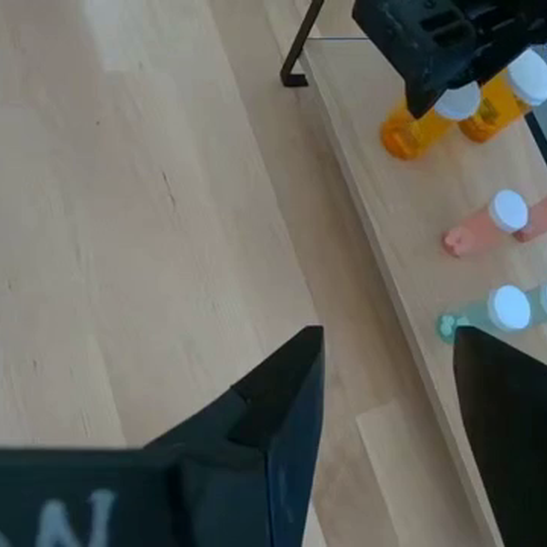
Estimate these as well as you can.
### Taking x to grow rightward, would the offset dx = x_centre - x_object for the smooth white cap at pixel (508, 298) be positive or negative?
negative

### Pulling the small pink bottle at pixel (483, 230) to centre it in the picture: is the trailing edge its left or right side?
right

